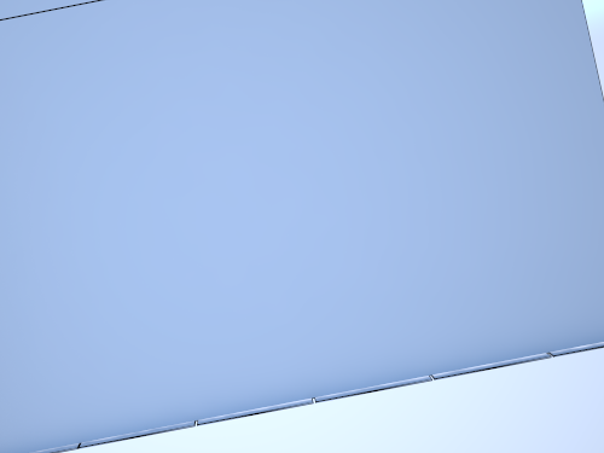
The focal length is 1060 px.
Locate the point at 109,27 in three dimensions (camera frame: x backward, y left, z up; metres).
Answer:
(-5.43, 1.00, 1.03)

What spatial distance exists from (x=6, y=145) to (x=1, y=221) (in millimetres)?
395

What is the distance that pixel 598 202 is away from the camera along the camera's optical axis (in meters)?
5.68

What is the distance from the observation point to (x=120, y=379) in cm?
562

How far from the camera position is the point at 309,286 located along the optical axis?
18.5ft

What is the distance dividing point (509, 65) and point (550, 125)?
14.6 inches

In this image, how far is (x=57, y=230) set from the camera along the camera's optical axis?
5.52 meters

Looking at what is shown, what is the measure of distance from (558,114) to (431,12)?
84 cm

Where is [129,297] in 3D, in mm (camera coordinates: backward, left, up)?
(-5582, 889, -368)

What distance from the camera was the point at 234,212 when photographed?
557cm

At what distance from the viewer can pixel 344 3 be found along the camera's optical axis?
5.50 meters

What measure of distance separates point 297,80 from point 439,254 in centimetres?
115

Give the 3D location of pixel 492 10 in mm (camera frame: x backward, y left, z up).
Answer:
(-5547, -996, 1121)

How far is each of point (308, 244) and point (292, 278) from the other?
7.5 inches

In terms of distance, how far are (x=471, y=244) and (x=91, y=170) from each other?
6.57 ft

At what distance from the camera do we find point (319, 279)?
222 inches

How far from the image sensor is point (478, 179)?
18.5 feet

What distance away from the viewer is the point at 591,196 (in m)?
5.67
